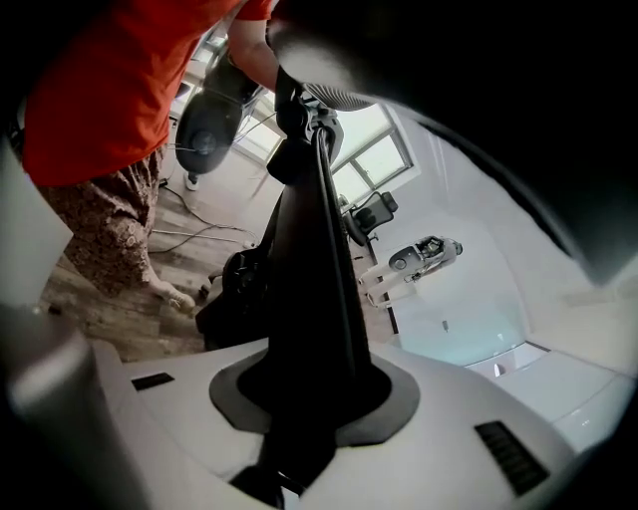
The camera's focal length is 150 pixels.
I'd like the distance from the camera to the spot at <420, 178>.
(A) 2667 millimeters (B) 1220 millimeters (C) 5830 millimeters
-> A
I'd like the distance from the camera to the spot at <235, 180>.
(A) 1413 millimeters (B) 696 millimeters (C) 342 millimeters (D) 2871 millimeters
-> A
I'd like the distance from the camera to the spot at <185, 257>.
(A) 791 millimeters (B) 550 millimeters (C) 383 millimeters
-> A
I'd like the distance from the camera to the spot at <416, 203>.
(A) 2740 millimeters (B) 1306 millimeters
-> A
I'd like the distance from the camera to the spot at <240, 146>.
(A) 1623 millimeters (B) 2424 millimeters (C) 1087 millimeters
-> A
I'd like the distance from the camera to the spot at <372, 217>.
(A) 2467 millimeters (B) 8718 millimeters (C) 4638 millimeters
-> A
